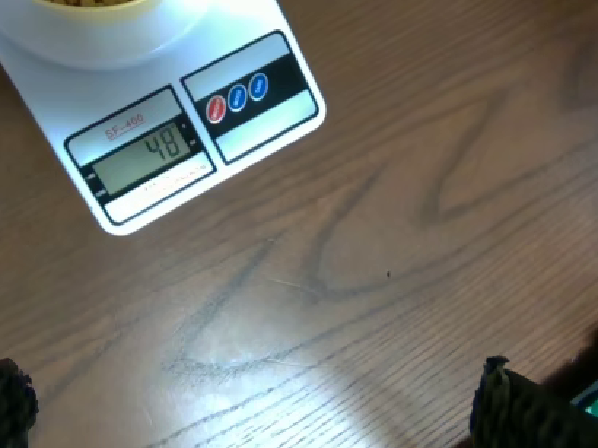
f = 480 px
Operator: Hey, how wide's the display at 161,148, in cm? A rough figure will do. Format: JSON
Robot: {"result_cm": 2}
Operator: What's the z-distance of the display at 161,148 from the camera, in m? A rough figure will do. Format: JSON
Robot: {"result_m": 0.27}
